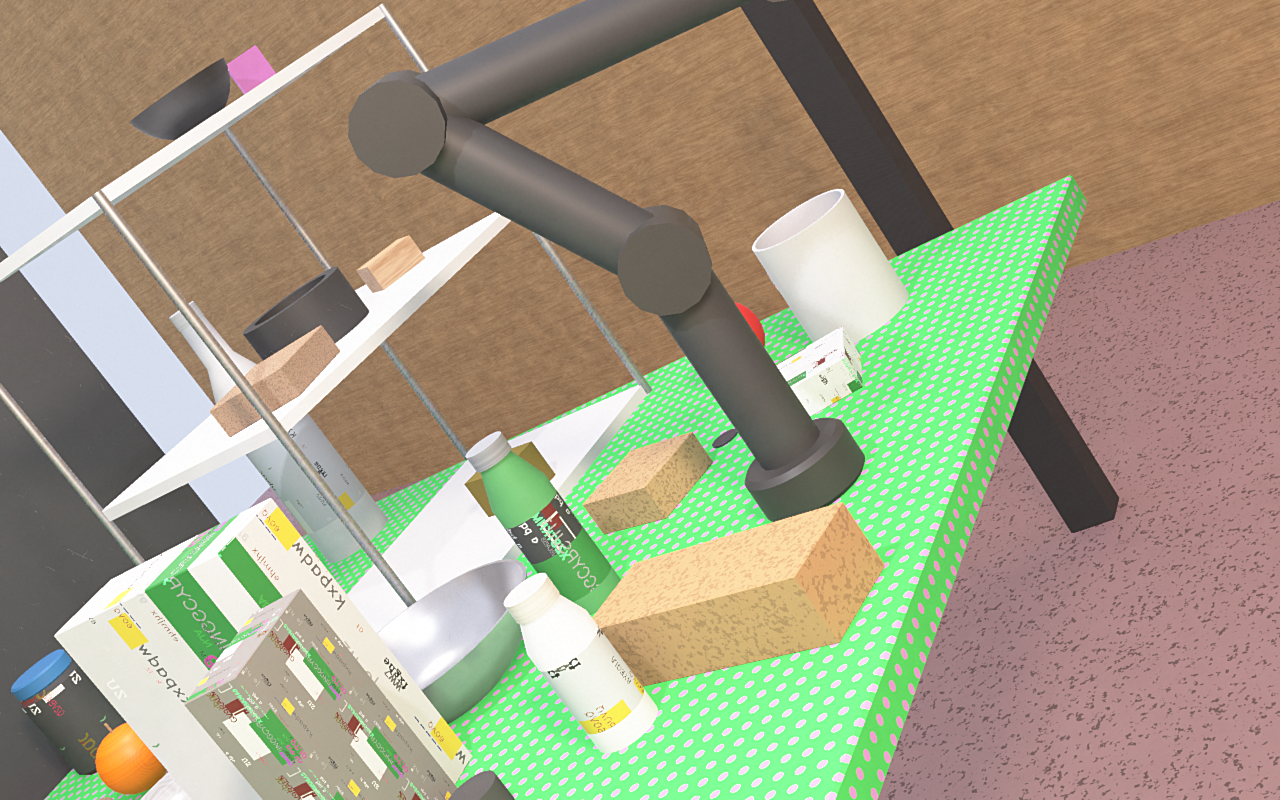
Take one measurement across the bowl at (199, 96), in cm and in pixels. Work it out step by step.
Physical span ≈ 8.0 cm
Edge pixels: (145, 133), (229, 77)
Span in the image = √((229 - 145)² + (133 - 77)²) = 101 px
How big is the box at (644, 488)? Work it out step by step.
Physical span ≈ 10.4 cm
Edge pixels: (604, 533), (693, 434)
Span in the image = √((693 - 604)² + (533 - 434)²) = 133 px
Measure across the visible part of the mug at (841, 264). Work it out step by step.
Physical span ≈ 8.6 cm
Edge pixels: (786, 300), (876, 243)
Span in the image = √((876 - 786)² + (300 - 243)²) = 107 px
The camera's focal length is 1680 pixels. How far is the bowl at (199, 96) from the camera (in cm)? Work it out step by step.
Depth = focal length · physical span / span in the image = 1680 · 8.0 / 101 = 133.1 cm
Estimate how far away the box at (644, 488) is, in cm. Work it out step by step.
Depth = focal length · physical span / span in the image = 1680 · 10.4 / 133 = 131.4 cm
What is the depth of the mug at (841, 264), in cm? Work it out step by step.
Depth = focal length · physical span / span in the image = 1680 · 8.6 / 107 = 135.0 cm
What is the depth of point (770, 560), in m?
0.95
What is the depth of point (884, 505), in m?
1.05
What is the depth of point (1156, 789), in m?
2.12
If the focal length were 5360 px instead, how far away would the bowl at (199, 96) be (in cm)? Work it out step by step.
Depth = focal length · physical span / span in the image = 5360 · 8.0 / 101 = 424.6 cm
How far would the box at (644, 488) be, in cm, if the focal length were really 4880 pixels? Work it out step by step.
Depth = focal length · physical span / span in the image = 4880 · 10.4 / 133 = 381.6 cm
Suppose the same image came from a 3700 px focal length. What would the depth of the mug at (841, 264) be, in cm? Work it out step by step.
Depth = focal length · physical span / span in the image = 3700 · 8.6 / 107 = 297.4 cm
